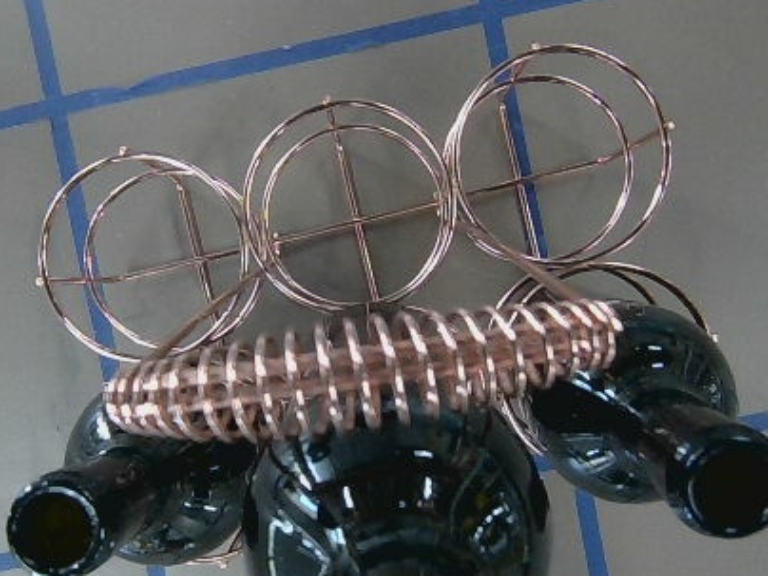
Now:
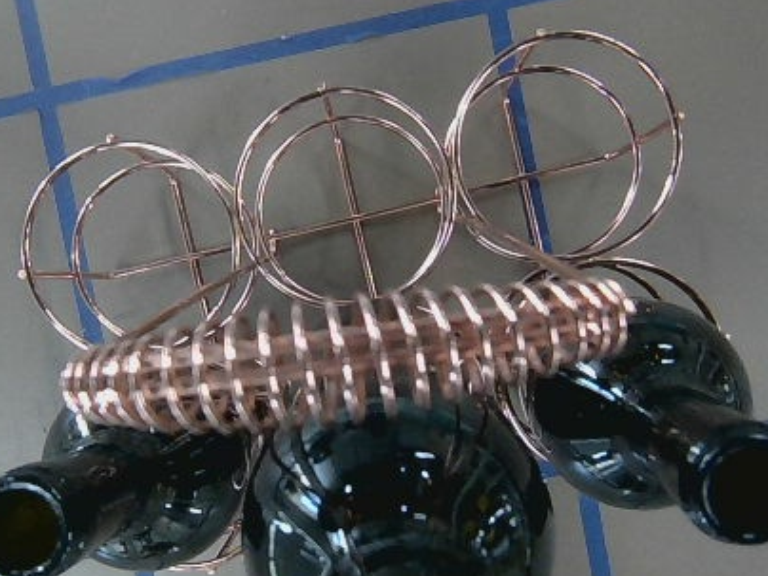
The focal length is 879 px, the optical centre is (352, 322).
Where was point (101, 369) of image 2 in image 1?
[142, 385]
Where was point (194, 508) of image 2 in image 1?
[209, 506]
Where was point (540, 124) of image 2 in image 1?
[536, 130]
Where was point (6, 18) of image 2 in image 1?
[17, 29]
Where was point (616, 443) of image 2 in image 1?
[609, 442]
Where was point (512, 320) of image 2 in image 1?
[512, 338]
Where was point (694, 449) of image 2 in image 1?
[681, 449]
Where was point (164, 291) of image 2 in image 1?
[173, 293]
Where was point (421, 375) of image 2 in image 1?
[431, 389]
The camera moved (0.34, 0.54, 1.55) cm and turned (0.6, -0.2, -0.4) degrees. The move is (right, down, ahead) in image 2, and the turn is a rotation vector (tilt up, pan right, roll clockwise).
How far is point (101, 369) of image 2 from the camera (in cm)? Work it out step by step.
In image 1: (142, 385)
Lens distortion: small
Corrected for the turn = (142, 385) rotated by (-0.6, 0.2, 0.4) degrees = (145, 393)
Parallax in x = 145 − 101 = 44 px
Pixels from centre = 145 − 352 = -207 px
Depth = (focal length × move right − pixels from centre × move ahead) ÷ parallax = (879 × 0.34 − (-207) × 1.55) ÷ 44 = (298.86 − (-320.85)) ÷ 44 = 619.71 ÷ 44 = 14.1 cm
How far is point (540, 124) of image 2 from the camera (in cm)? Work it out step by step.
In image 1: (536, 130)
Lens distortion: small
Corrected for the turn = (536, 130) rotated by (-0.6, 0.2, 0.4) degrees = (540, 141)
Parallax in y = 141 − 124 = 17 px
Pixels from centre = 141 − 322 = -181 px
Depth = (focal length × move down − pixels from centre × move ahead) ÷ parallax = (879 × 0.54 − (-181) × 1.55) ÷ 17 = (474.66 − (-280.55)) ÷ 17 = 755.21 ÷ 17 = 44.4 cm
